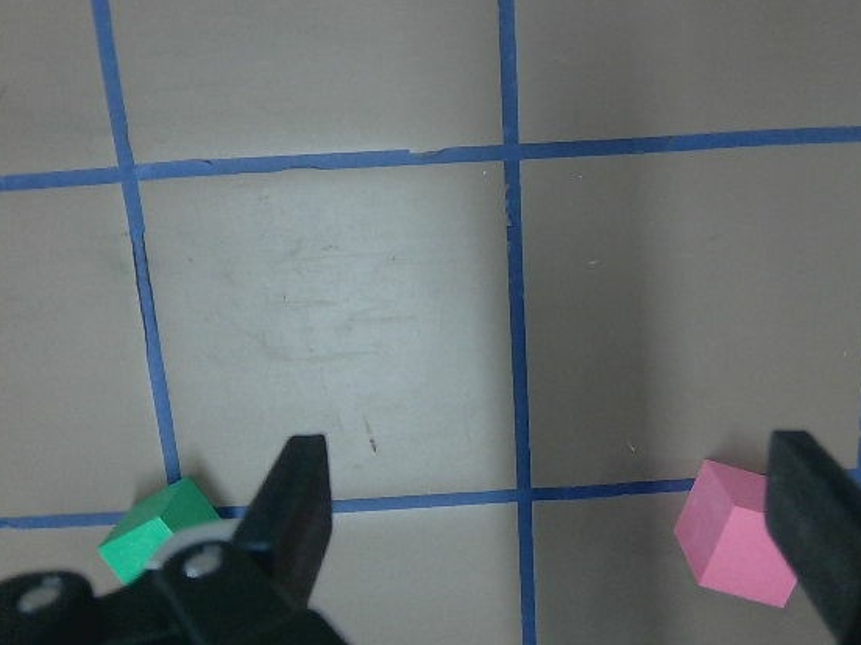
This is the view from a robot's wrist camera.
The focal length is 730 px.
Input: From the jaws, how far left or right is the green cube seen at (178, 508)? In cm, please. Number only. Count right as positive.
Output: -22.4
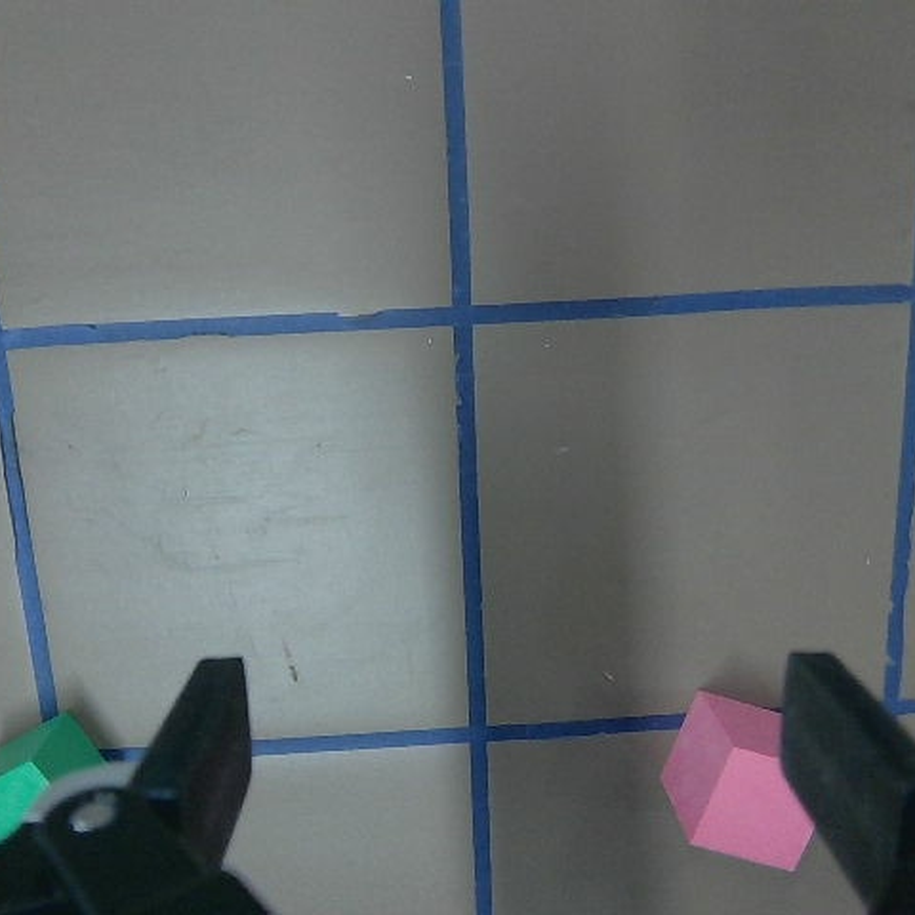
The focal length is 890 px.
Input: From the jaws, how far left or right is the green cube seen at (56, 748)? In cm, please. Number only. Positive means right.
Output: -22.9
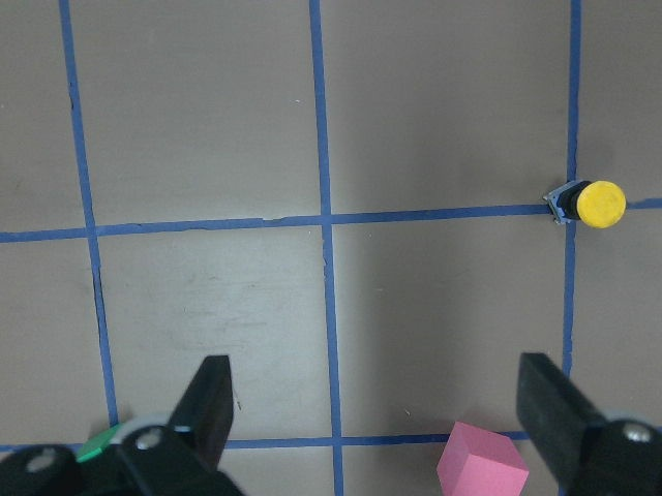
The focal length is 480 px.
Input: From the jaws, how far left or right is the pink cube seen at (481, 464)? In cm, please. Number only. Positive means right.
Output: +11.6
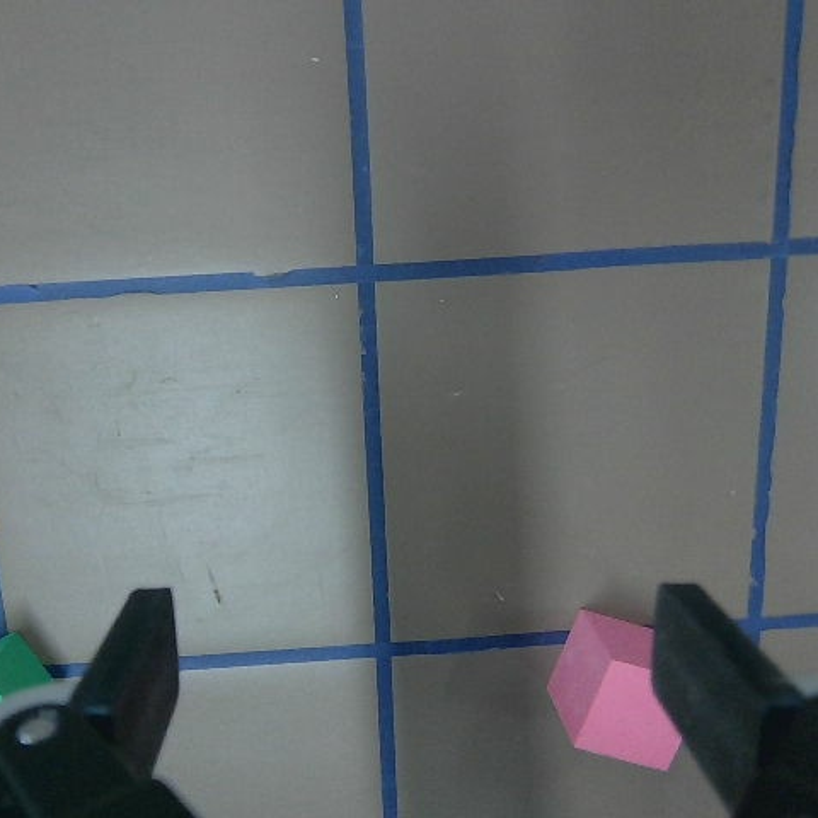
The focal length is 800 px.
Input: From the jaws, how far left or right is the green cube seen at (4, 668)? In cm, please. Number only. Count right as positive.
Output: -22.7
